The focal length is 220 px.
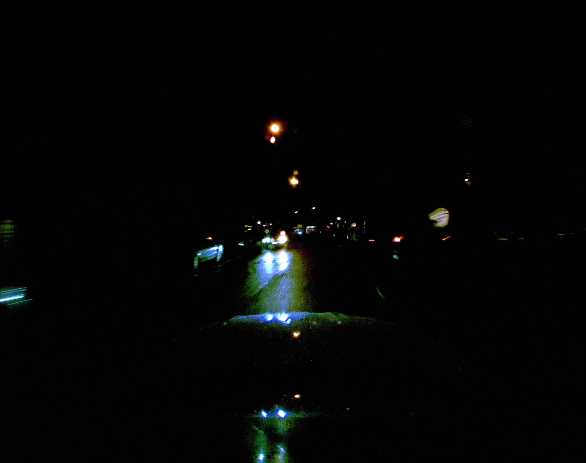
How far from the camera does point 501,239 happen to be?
17.3 metres

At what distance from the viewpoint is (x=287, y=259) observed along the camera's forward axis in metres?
11.4

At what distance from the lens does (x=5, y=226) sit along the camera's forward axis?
7.53m

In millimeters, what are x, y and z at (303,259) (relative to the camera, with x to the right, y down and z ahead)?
(339, 1431, 10950)

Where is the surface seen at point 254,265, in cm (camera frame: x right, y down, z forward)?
(-191, 156, 991)

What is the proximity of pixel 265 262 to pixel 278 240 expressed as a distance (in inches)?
406

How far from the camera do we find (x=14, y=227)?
7.76 metres

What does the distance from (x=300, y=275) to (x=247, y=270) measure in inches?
99.7

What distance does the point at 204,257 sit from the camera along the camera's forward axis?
10.6 m

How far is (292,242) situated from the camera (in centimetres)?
4689

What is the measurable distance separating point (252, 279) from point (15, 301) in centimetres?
469

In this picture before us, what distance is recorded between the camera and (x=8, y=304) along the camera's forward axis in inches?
139

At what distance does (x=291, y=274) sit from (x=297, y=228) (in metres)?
39.5

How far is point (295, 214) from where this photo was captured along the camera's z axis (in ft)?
154

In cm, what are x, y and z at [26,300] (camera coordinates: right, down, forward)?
(-459, 118, 372)

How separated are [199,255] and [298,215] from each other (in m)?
37.3

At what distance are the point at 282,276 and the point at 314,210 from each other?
41813 millimetres

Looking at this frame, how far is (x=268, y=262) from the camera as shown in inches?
411
